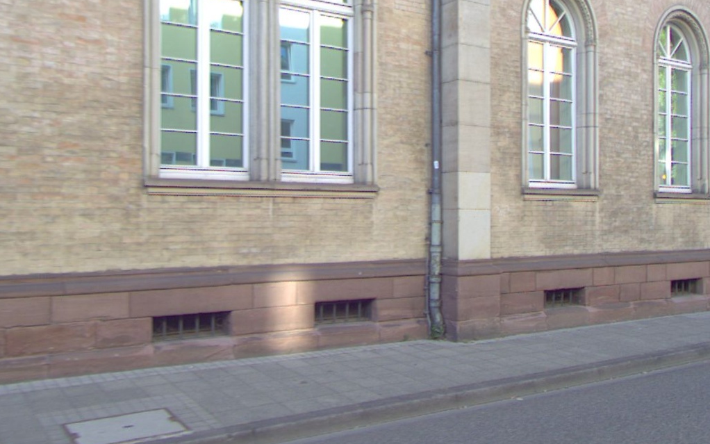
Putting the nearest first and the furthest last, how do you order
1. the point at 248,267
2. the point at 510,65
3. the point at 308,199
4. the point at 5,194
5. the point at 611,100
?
the point at 5,194 < the point at 248,267 < the point at 308,199 < the point at 510,65 < the point at 611,100

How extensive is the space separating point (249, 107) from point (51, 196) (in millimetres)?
2294

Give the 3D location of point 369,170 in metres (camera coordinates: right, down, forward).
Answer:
(0.16, -0.59, 8.11)

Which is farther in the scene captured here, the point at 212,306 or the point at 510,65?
the point at 510,65

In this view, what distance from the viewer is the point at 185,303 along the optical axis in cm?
705

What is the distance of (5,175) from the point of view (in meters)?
5.91

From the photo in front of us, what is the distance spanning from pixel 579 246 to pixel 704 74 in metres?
4.02

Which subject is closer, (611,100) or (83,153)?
(83,153)

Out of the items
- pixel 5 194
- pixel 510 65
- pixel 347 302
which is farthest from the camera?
pixel 510 65

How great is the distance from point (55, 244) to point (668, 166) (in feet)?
32.8

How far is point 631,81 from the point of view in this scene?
1050 cm

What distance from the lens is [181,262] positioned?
6843mm

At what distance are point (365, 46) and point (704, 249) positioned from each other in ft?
22.6

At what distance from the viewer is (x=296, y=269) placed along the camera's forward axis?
24.7ft

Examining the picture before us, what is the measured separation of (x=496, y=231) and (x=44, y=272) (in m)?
5.47

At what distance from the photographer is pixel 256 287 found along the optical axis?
7.23m

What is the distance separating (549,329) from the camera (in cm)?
867

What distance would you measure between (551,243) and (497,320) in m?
1.52

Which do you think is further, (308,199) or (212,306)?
(308,199)

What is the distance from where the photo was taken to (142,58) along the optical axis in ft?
21.6

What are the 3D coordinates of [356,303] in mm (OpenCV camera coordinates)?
(6, 935, 8246)

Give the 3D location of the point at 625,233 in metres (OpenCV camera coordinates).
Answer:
(4.02, 0.16, 10.47)

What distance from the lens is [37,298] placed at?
5979 mm
